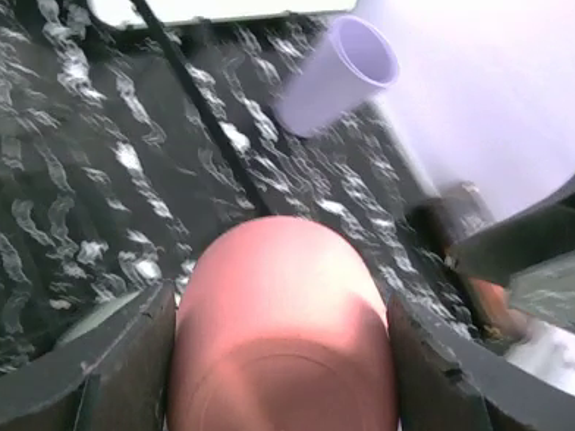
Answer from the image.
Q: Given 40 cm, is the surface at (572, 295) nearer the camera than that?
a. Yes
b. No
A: a. Yes
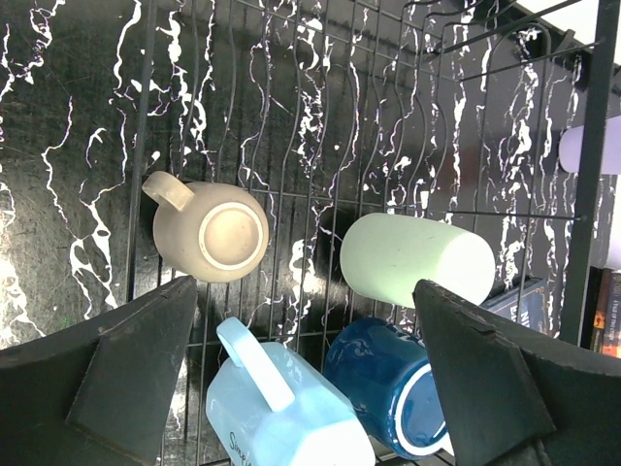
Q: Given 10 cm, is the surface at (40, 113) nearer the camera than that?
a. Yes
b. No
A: b. No
